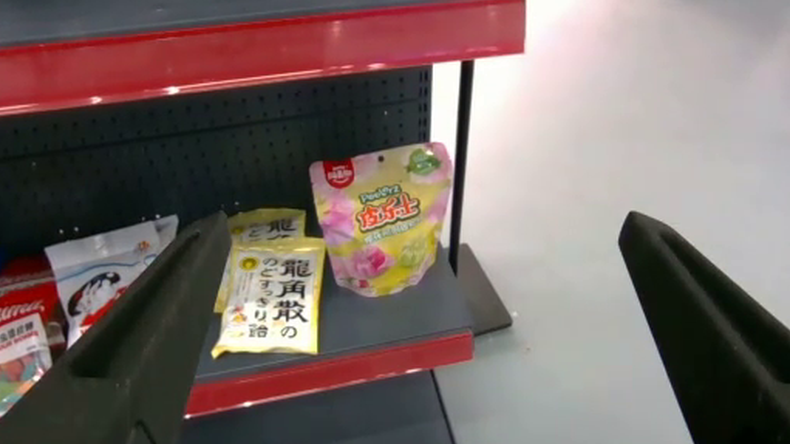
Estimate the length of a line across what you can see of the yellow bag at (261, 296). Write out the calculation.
Physical size ≈ 11.9 cm
Endpoints: (229, 294), (318, 301)
Apparent size = sqrt((318 - 229)^2 + (301 - 294)^2) = 89 px
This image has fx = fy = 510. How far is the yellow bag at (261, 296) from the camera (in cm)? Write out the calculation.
Distance = focal length * physical size / apparent size = 510 * 11.9 / 89 = 68.2 cm
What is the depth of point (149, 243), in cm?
71.2
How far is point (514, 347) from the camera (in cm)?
124.2
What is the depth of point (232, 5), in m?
0.349
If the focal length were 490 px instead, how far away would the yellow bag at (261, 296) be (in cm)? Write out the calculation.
Distance = focal length * physical size / apparent size = 490 * 11.9 / 89 = 65.5 cm
